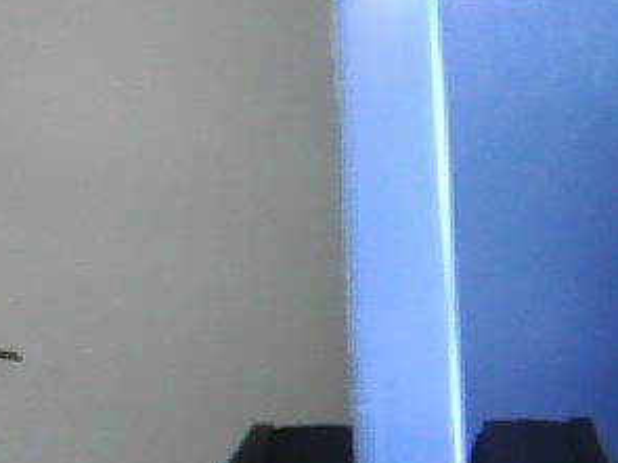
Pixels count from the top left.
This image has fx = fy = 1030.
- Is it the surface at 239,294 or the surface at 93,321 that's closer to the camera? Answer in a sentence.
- The closer one is the surface at 239,294.
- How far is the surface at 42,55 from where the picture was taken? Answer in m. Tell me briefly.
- About 1.3 m.
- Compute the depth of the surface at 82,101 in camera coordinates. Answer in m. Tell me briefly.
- About 1.3 m.
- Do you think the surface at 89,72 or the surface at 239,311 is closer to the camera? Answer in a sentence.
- The surface at 239,311 is closest.
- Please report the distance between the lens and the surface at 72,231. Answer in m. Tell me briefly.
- Roughly 1.3 m.
